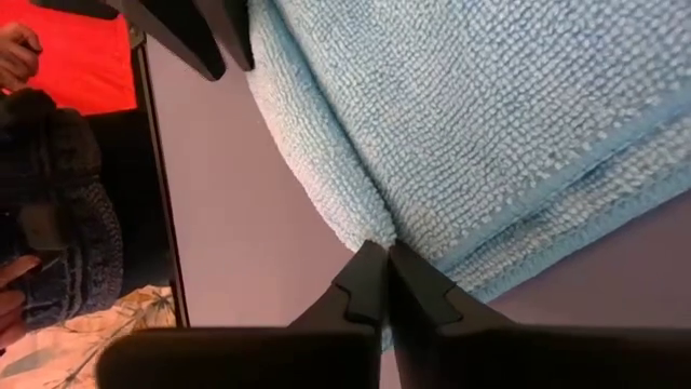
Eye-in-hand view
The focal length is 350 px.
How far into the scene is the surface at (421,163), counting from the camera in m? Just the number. 0.098
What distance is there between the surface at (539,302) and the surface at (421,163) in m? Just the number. 0.048
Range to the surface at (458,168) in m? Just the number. 0.092
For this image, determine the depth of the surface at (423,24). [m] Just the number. 0.094
